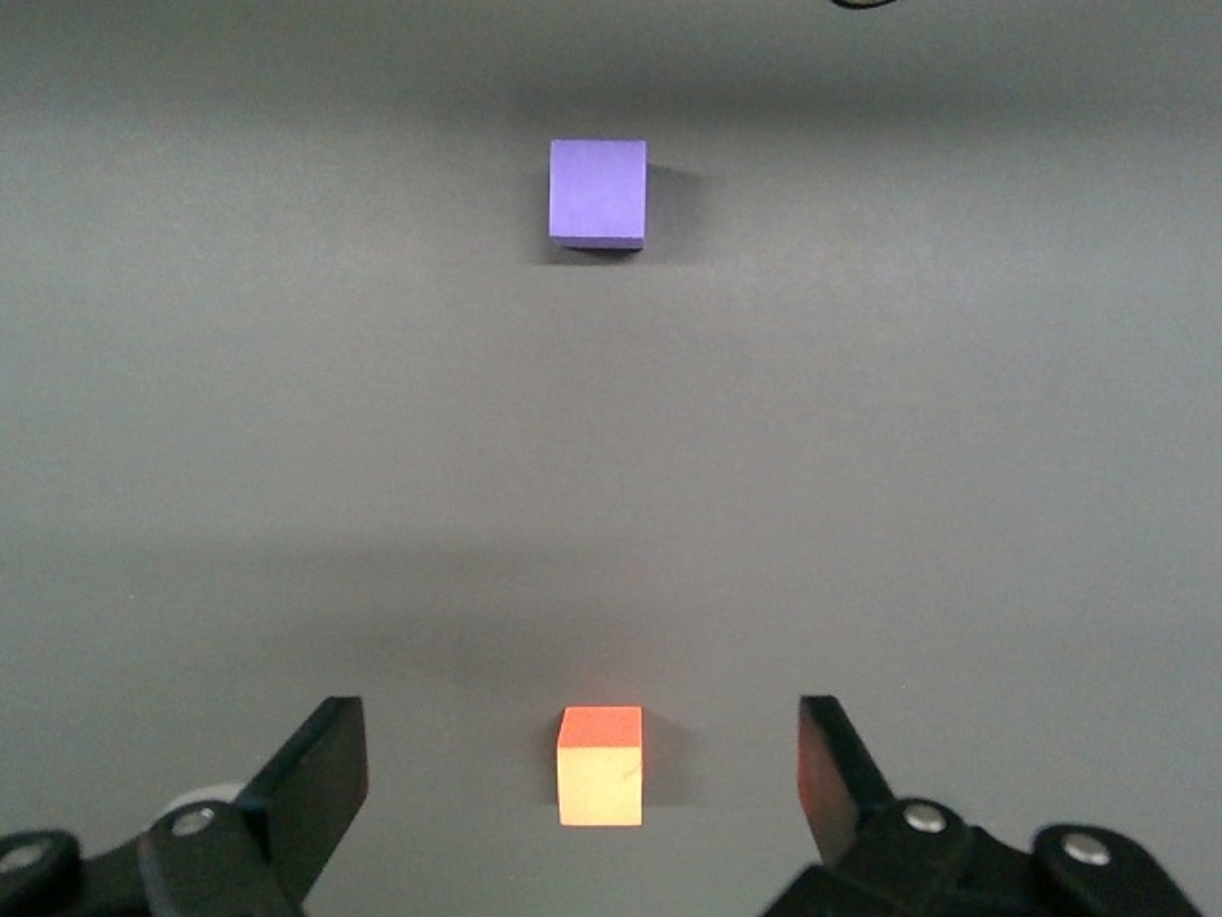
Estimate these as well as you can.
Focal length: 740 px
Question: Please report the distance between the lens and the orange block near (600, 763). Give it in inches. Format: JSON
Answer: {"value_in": 21.0}

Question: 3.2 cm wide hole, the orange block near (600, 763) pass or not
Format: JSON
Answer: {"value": false}

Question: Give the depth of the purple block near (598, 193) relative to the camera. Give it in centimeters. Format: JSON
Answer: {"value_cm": 47.2}

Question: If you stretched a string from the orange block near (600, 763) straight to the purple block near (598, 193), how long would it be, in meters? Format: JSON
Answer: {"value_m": 0.395}

